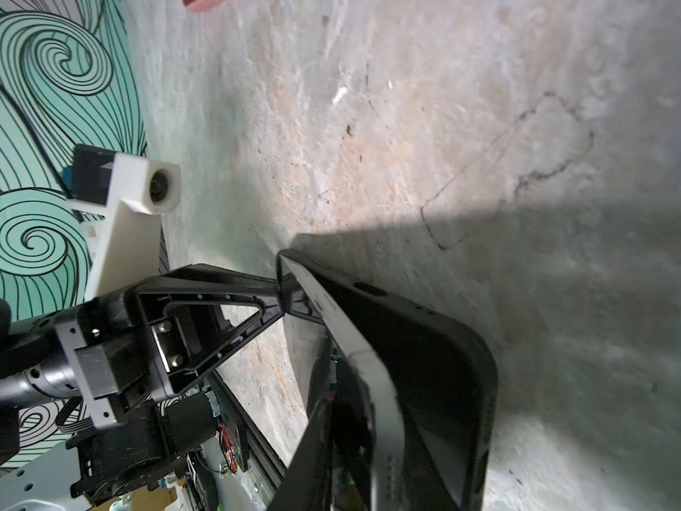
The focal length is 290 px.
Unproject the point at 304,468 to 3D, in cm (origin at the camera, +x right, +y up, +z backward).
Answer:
(-0.8, -4.4, -6.5)

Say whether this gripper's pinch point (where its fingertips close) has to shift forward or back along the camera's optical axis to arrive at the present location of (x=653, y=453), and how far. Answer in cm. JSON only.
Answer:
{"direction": "back", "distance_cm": 2.7}

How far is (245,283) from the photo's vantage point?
194 millimetres

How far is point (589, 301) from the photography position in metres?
0.07

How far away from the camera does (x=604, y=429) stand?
0.247ft

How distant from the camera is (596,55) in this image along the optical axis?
6.4cm

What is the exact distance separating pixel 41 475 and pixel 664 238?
19.92 inches

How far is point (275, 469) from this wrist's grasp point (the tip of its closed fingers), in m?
0.28

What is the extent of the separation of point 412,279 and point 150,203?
0.530 ft

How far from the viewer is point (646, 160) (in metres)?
0.06

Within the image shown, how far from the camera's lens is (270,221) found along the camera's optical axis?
0.712ft

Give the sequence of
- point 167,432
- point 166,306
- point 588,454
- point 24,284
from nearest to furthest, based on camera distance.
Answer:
point 588,454, point 166,306, point 167,432, point 24,284

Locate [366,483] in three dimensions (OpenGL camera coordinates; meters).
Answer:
(0.006, -0.046, -0.063)

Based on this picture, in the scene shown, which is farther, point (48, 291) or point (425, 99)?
point (48, 291)

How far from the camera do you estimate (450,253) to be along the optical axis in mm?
104

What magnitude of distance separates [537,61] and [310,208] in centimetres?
12.3

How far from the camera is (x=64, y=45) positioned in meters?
0.53

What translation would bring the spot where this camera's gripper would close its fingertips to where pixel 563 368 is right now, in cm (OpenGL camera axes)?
(6.0, 1.8, 1.4)

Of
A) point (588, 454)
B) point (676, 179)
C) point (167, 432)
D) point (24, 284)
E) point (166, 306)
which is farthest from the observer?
point (24, 284)

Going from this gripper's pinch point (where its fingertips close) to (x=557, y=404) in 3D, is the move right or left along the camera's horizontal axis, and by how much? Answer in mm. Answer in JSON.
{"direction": "right", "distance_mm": 60}

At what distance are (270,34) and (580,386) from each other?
0.21m

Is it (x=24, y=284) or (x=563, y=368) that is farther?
(x=24, y=284)

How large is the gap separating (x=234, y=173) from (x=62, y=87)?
52.2 cm

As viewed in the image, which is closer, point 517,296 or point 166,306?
point 517,296

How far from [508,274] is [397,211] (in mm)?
48

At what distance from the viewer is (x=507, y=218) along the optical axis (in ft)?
0.28

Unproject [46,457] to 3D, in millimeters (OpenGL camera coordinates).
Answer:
(-309, -199, -330)
